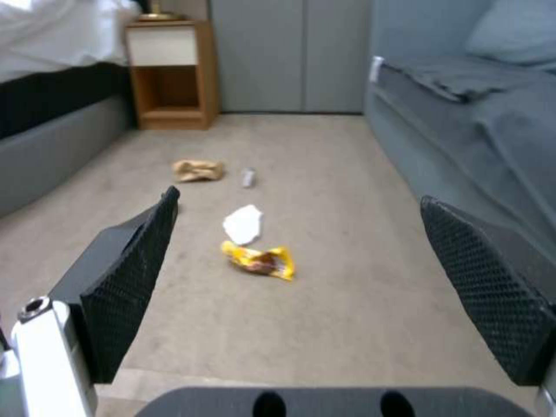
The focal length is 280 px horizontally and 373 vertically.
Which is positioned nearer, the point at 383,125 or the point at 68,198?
the point at 68,198

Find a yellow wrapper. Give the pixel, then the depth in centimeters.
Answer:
[258,261], 70.2 centimeters

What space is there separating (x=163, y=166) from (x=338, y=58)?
3.626 ft

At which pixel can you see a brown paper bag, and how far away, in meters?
(198, 171), 1.089 meters

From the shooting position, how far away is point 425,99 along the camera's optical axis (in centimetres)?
81.4

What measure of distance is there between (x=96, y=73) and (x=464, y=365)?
1.570 metres

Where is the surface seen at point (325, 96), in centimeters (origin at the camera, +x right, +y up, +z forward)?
(28.9, 52.7, 175.9)

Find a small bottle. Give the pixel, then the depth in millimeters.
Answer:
(248, 177), 1060 millimeters

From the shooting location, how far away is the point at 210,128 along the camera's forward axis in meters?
1.601

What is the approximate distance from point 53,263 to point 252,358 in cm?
59.9

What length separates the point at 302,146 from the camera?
54.00 inches

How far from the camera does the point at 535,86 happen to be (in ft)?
2.237

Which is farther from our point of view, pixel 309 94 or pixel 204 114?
pixel 309 94

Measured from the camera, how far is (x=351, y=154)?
4.229 feet

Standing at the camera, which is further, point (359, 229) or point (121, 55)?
point (121, 55)

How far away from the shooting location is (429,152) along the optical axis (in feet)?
2.766

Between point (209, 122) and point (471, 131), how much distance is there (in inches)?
52.14

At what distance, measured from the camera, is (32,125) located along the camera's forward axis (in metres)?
0.992

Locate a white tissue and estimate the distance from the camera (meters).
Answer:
(243, 223), 0.860 meters

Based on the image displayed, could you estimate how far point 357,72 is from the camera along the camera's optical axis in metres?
1.694

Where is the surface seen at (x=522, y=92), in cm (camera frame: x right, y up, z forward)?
(55.1, 19.7, 63.0)
